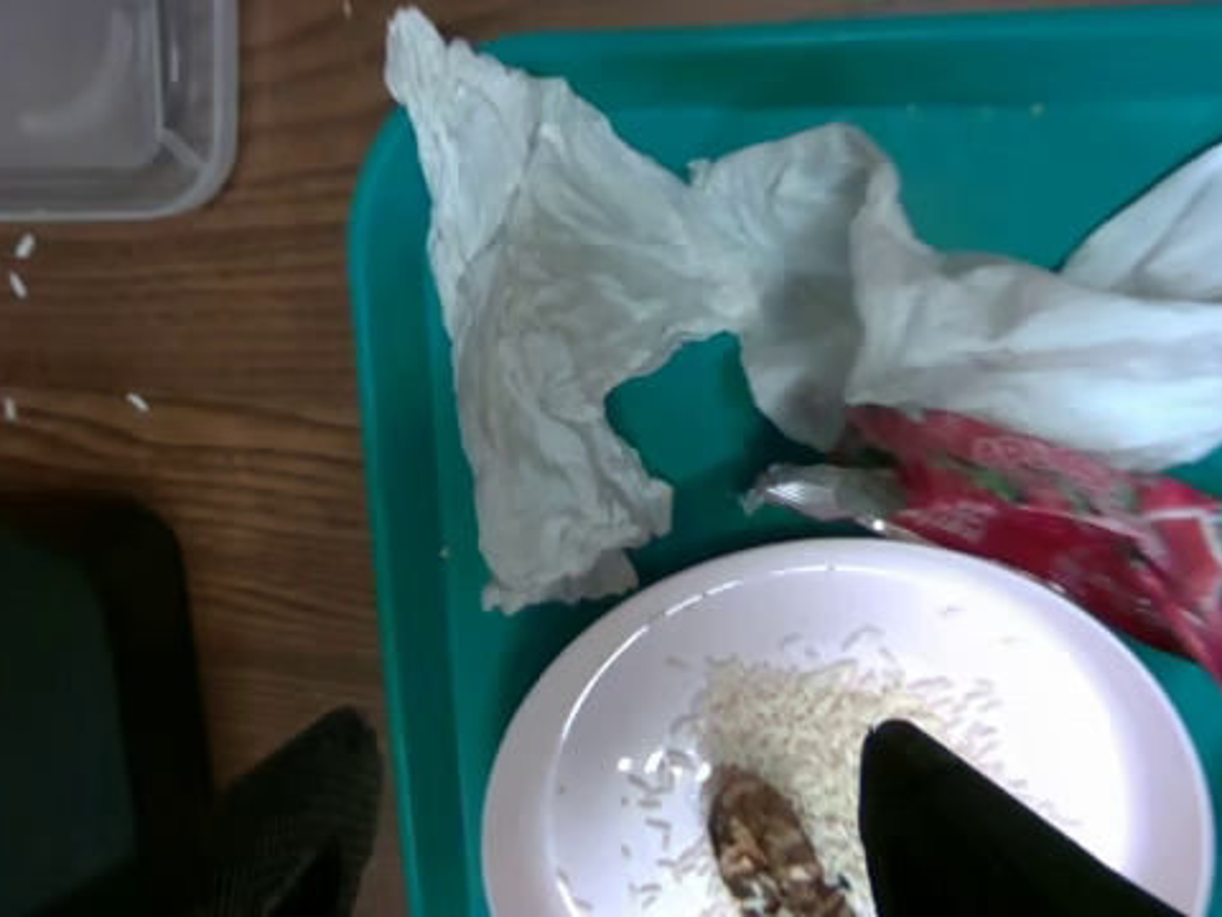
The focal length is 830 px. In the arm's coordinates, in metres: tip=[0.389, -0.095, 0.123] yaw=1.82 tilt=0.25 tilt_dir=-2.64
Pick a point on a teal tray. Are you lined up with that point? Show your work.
Teal tray: pixel (1037, 113)
Where the gripper would land: (650, 499)
Offset right in the image ≈ 0.088 m
Offset up in the image ≈ 0.092 m
Image right, in the arm's axes = (cos(yaw), sin(yaw)) = (cos(1.82), sin(1.82)) = (-0.247, 0.969)
Image up, in the arm's axes = (-sin(yaw), cos(yaw)) = (-0.969, -0.247)
Move = offset right · image right + offset up · image up = 0.088 · (-0.247, 0.969) + 0.092 · (-0.969, -0.247) = (-0.111, 0.063) m
New position = tip + move = (0.389, -0.095) + (-0.111, 0.063) = (0.278, -0.032) m
Distance to move = √((-0.111)² + 0.063²) = 0.128 m
Lined up (within 0.02 m)? 0.128 ≥ 0.02, so no
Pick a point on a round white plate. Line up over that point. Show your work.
Round white plate: pixel (805, 602)
Where the gripper would land: (650, 499)
Offset right in the image ≈ 0.041 m
Offset up in the image ≈ -0.027 m
Image right, in the arm's axes = (cos(yaw), sin(yaw)) = (cos(1.82), sin(1.82)) = (-0.247, 0.969)
Image up, in the arm's axes = (-sin(yaw), cos(yaw)) = (-0.969, -0.247)
Move = offset right · image right + offset up · image up = 0.041 · (-0.247, 0.969) + (-0.027) · (-0.969, -0.247) = (0.016, 0.046) m
New position = tip + move = (0.389, -0.095) + (0.016, 0.046) = (0.405, -0.049) m
Distance to move = √(0.016² + 0.046²) = 0.049 m
Lined up already (within 0.02 m)? 0.049 ≥ 0.02, so no
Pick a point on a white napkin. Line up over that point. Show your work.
White napkin: pixel (1126, 355)
Where the gripper would land: (650, 499)
Offset right in the image ≈ 0.091 m
Offset up in the image ≈ 0.040 m
Image right, in the arm's axes = (cos(yaw), sin(yaw)) = (cos(1.82), sin(1.82)) = (-0.247, 0.969)
Image up, in the arm's axes = (-sin(yaw), cos(yaw)) = (-0.969, -0.247)
Move = offset right · image right + offset up · image up = 0.091 · (-0.247, 0.969) + 0.040 · (-0.969, -0.247) = (-0.061, 0.078) m
New position = tip + move = (0.389, -0.095) + (-0.061, 0.078) = (0.328, -0.017) m
Distance to move = √((-0.061)² + 0.078²) = 0.099 m
Lined up already (within 0.02 m)? 0.099 ≥ 0.02, so no
